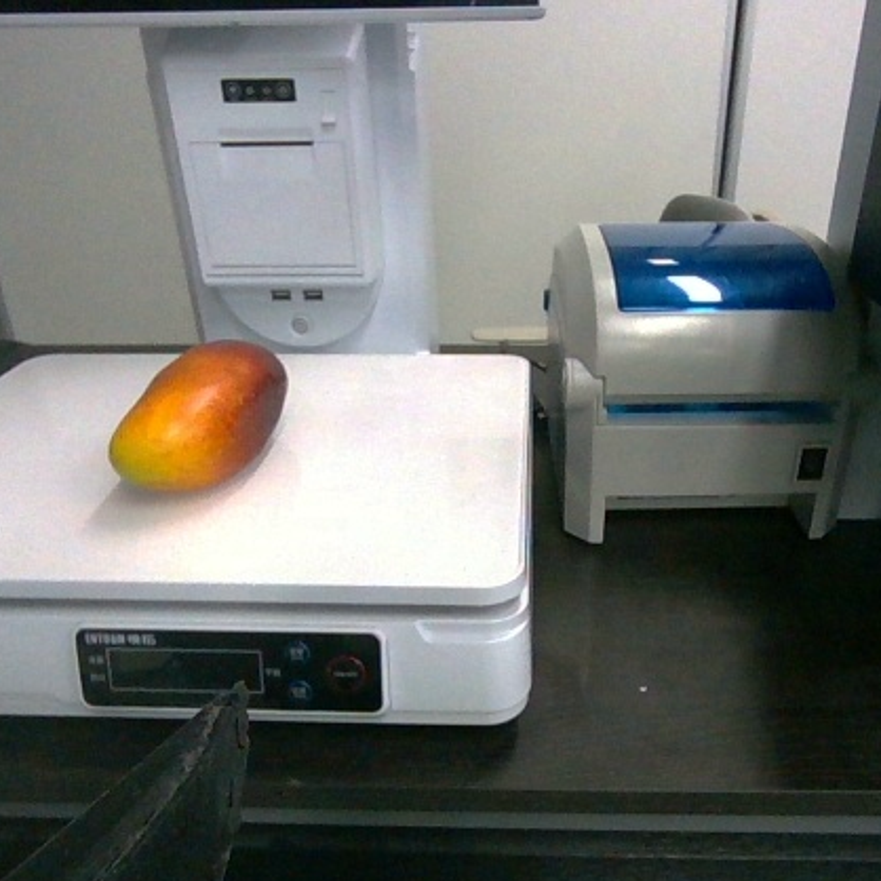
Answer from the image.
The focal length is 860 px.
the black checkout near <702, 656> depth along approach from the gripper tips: 11 in.
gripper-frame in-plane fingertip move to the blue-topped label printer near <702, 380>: Right: 4 in, then down: 4 in.
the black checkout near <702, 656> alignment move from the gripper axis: Right: 3 in, then down: 8 in.
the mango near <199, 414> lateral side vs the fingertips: Left.
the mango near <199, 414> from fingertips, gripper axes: Left: 6 in, then down: 3 in, then forward: 11 in.
